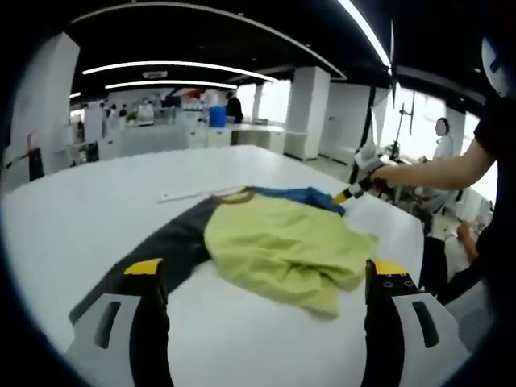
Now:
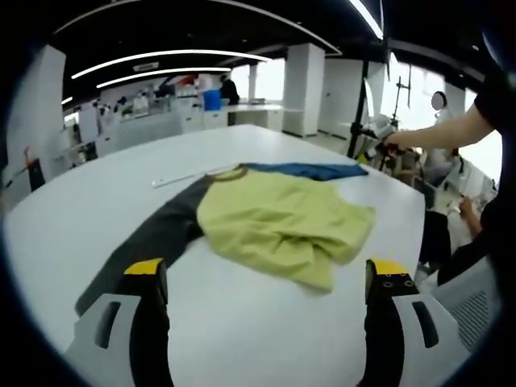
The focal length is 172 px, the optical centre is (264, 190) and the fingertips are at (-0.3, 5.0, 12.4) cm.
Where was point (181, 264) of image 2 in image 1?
[187, 287]
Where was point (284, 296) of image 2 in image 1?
[291, 321]
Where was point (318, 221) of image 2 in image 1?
[324, 249]
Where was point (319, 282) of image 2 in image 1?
[326, 308]
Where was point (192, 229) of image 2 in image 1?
[199, 252]
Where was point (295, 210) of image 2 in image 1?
[302, 237]
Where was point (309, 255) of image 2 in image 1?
[316, 283]
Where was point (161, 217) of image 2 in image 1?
[166, 235]
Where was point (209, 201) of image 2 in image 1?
[216, 223]
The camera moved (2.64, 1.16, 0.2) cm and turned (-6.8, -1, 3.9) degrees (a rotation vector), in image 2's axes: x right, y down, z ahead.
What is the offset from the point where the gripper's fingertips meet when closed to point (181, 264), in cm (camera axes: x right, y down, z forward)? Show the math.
Match in image 1: (187, 287)
Lens distortion: significant, but it mostly cancels in the depth
Without the rotation = (187, 287) rotated by (6.8, 1, -3.9) degrees = (201, 266)
Disparity in x = 201 − 181 = 20 px
Pixels from centre = 201 − 264 = -63 px
Depth = (focal length × move right − pixels from centre × move ahead) / disparity = (172 × 2.64 − (-63) × 0.2) / 20 = (454.08 − (-12.6)) / 20 = 466.68 / 20 = 23.3 cm
Right of the camera ≈ -13.3 cm
Down from the camera ≈ 11.9 cm
From the fingertips = (right, down, depth) − fingertips = (-13.3, 11.9, 23.3) − (-0.3, 5.0, 12.4) = (-13.0, 6.9, 10.9) cm
Between the fingers? no
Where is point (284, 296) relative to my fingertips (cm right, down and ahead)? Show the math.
Match in image 1: (291, 321)
Lens distortion: too large to triangulate
Depth by eye ≈ 19.9 cm
Right of the camera ≈ 2.6 cm
Down from the camera ≈ 14.3 cm
From the fingertips = (right, down, depth) − fingertips = (2.6, 14.3, 19.9) − (-0.3, 5.0, 12.4) = (2.9, 9.3, 7.5) cm
Between the fingers? no
